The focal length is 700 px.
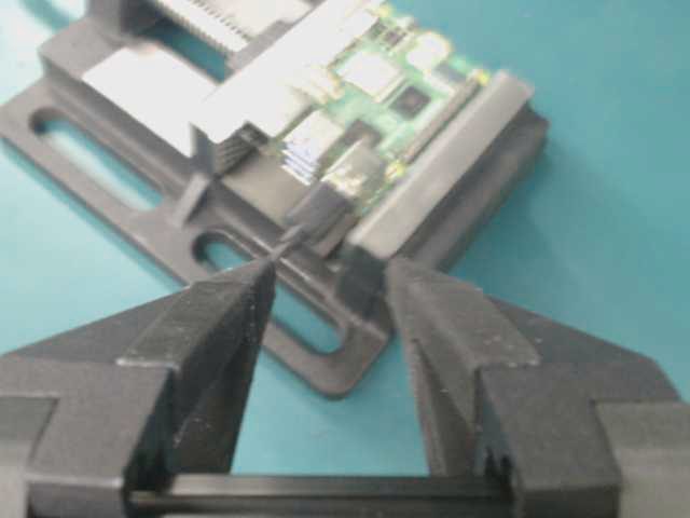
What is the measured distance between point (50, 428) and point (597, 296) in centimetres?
26.2

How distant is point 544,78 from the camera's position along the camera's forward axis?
14.15 inches

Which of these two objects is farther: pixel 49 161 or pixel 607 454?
pixel 49 161

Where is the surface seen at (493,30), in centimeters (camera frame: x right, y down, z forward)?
(8.0, -12.5, 37.0)

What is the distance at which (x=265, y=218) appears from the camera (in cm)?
26.9

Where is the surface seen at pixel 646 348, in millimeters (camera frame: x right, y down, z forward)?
(123, 32, 283)

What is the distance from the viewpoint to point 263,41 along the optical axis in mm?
273

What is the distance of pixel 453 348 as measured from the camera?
0.095m

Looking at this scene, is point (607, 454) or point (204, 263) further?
point (204, 263)

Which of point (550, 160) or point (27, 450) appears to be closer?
point (27, 450)

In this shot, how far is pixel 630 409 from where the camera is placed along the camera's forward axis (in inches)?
3.02

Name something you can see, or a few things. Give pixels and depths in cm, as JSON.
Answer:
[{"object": "plug", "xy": [325, 210], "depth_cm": 23.6}, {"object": "green board", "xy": [371, 92], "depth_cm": 26.5}]

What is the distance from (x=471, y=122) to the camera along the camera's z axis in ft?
0.861

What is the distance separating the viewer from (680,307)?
294 millimetres

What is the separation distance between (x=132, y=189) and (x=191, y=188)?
37 mm

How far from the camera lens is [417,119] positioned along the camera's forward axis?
0.261 metres

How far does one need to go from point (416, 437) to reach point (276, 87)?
0.140m
